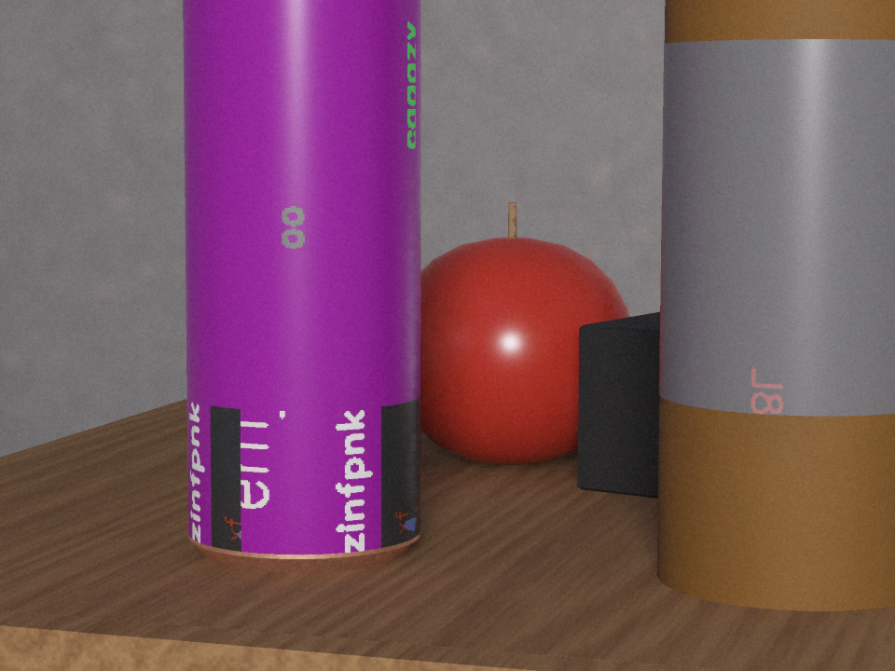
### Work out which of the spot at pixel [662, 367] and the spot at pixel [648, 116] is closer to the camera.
the spot at pixel [662, 367]

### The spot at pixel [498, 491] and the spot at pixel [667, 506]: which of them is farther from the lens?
the spot at pixel [498, 491]

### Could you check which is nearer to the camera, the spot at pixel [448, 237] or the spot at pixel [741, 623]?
the spot at pixel [741, 623]

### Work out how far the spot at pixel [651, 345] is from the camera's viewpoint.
approximately 0.539 m

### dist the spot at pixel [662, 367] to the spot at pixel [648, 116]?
approximately 3.048 m

